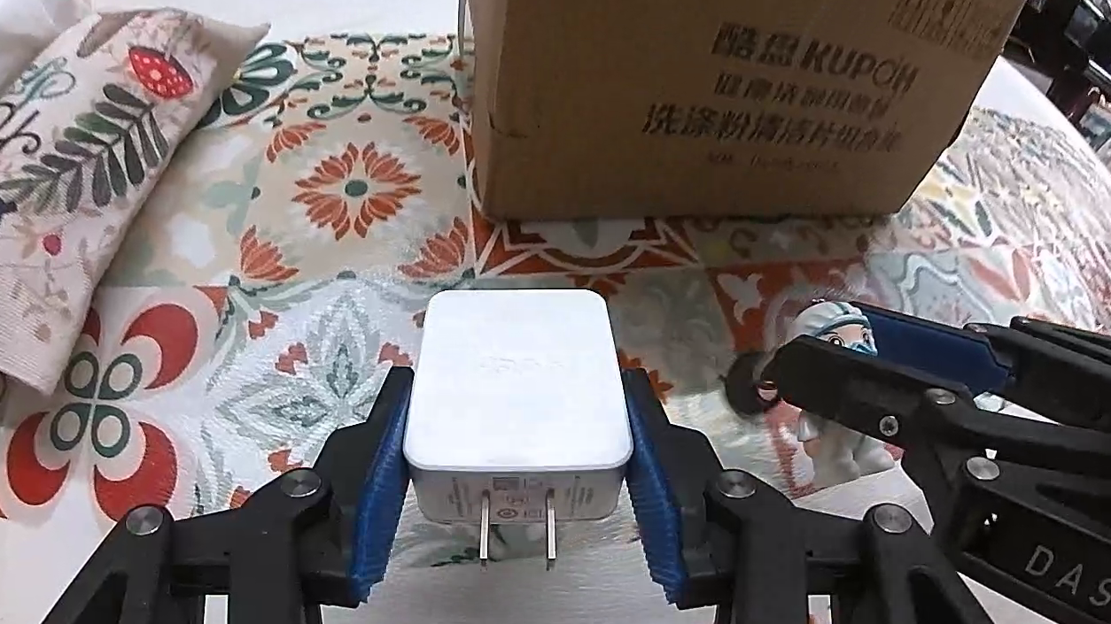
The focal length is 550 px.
need width of the white charger @ x=520, y=427
In centimetres, please.
Answer:
4.3 cm.
Depth check: which is nearer the camera, the floral tissue pouch @ x=72, y=120 or the white charger @ x=520, y=427?
Answer:
The white charger.
